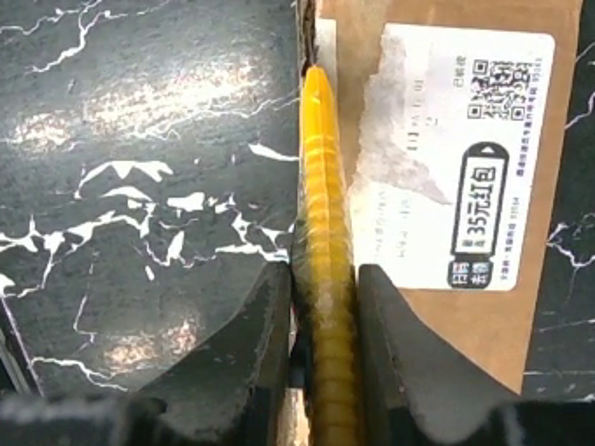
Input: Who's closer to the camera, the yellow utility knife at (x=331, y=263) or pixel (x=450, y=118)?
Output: the yellow utility knife at (x=331, y=263)
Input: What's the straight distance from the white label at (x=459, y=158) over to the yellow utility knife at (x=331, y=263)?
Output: 6.9 cm
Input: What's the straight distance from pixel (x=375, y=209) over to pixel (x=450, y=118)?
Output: 3.3 cm
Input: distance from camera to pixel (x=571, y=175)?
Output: 26.4 cm
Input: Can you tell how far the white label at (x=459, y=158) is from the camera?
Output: 18.6 cm
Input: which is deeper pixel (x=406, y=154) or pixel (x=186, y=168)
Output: pixel (x=186, y=168)
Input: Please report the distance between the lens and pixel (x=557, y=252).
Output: 27.7 cm
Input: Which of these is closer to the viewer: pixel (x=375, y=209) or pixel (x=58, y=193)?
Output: pixel (x=375, y=209)
